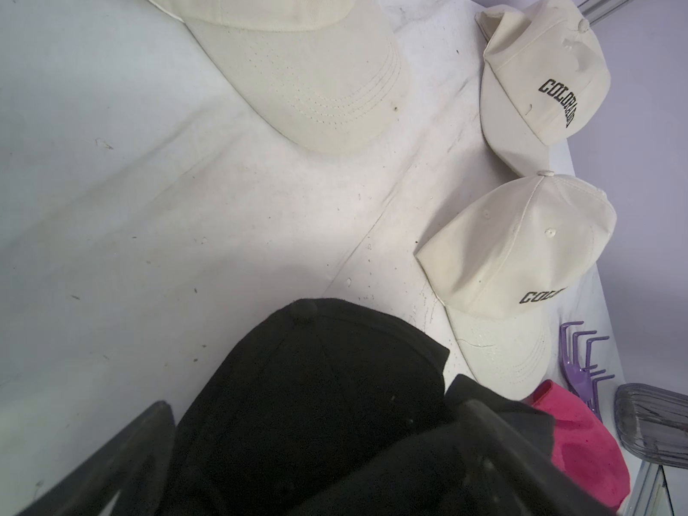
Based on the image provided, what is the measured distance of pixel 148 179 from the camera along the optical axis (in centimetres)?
14.2

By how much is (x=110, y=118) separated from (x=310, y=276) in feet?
0.44

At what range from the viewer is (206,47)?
0.17 m

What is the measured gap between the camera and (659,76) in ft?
1.63

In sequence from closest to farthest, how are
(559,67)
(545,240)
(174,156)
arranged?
(174,156) < (545,240) < (559,67)

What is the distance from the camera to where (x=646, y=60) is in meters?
0.50

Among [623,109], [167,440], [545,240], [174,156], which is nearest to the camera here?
[167,440]

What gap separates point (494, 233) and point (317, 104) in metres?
0.18

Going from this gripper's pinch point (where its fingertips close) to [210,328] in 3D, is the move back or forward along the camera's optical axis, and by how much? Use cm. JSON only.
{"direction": "forward", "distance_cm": 5.6}

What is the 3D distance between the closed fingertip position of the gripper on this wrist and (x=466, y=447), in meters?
0.05

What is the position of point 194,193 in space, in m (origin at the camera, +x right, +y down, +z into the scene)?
(-0.084, -0.034, 0.155)

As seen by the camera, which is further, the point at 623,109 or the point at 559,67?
the point at 623,109

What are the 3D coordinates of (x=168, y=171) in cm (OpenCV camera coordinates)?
(-9.5, -4.4, 14.8)

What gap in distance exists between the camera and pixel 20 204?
0.11 metres

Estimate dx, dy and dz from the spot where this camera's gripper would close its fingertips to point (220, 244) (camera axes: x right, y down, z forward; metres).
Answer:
(-0.063, -0.056, 0.065)

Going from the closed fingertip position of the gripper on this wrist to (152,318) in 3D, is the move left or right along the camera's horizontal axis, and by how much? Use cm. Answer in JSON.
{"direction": "left", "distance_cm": 8.7}

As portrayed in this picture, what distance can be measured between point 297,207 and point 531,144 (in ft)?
1.15

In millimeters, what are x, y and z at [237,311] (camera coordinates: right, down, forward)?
(-62, 29, 162)

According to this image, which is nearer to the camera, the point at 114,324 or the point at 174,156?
the point at 114,324

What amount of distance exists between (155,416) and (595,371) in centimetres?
59.9

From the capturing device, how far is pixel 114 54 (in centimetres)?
13.8

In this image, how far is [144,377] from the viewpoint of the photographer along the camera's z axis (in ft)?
0.43

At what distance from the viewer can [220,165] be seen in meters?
0.17

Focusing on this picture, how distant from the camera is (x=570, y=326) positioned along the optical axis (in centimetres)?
43.8

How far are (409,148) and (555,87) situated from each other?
232mm

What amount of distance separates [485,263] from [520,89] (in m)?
0.24

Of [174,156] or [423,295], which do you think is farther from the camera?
[423,295]
